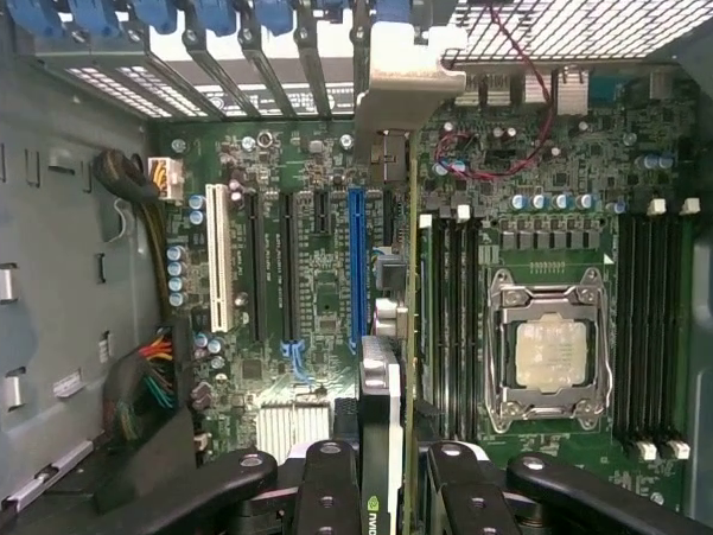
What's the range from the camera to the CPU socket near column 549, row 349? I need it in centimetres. approx. 28.2 cm
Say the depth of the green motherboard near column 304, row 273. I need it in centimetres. approx. 28.5 cm
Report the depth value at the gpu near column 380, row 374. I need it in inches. approx. 5.2 in
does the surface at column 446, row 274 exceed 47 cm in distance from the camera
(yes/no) no
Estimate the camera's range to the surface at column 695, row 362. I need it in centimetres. approx. 28.5 cm
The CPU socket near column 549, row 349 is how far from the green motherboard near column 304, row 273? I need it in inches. approx. 6.1 in
